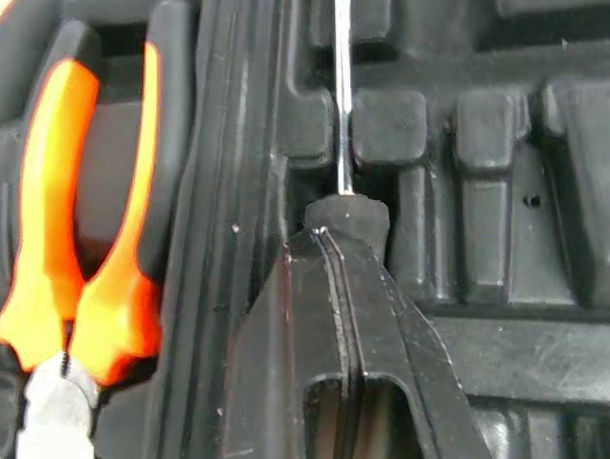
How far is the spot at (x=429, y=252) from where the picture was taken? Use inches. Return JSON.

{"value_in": 3.8}

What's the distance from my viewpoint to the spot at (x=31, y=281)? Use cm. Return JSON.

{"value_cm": 10.9}

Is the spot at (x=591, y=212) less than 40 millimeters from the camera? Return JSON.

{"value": false}

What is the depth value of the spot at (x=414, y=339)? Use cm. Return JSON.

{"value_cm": 6.9}

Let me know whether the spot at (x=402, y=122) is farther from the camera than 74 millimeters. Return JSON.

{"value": true}

